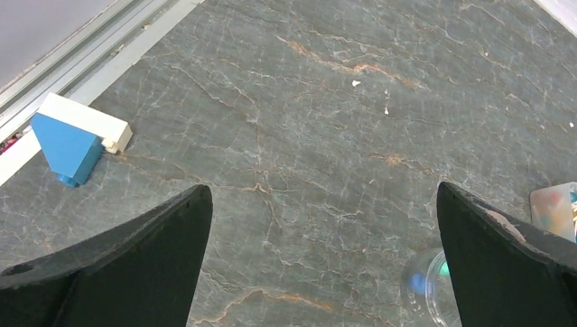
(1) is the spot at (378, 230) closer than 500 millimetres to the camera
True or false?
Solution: True
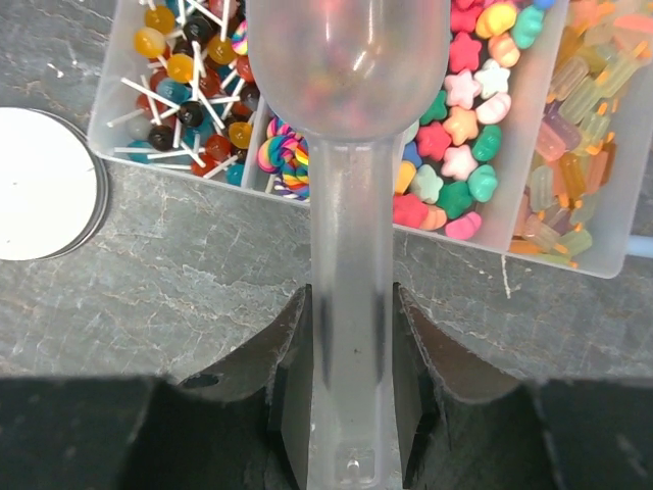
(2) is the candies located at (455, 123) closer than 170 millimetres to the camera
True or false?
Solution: False
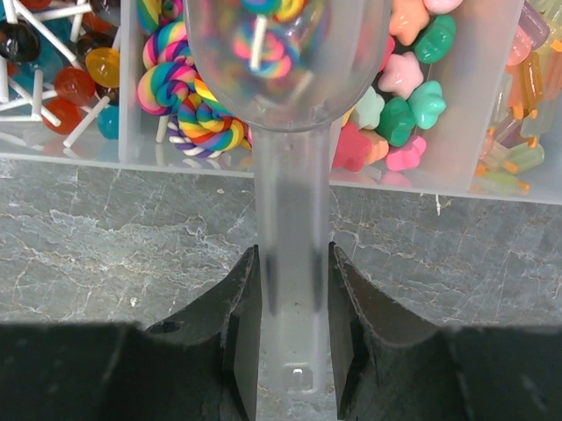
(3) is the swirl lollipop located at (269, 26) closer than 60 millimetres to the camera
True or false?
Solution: False
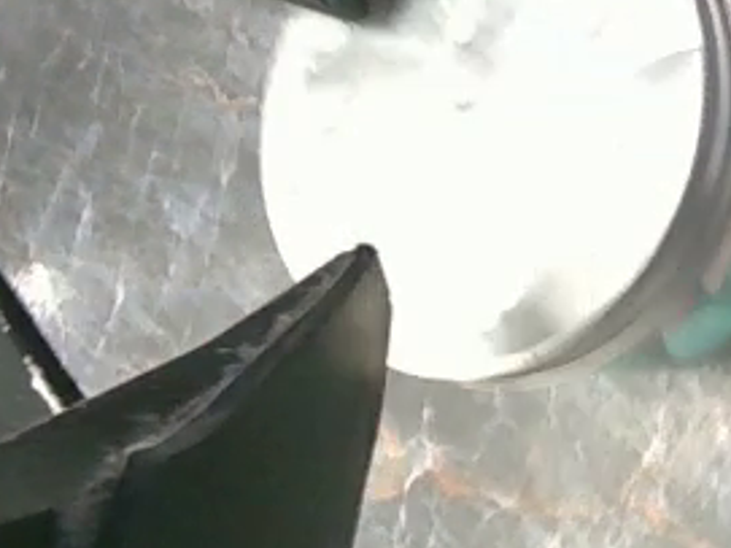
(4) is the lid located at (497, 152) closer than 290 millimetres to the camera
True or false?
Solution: True
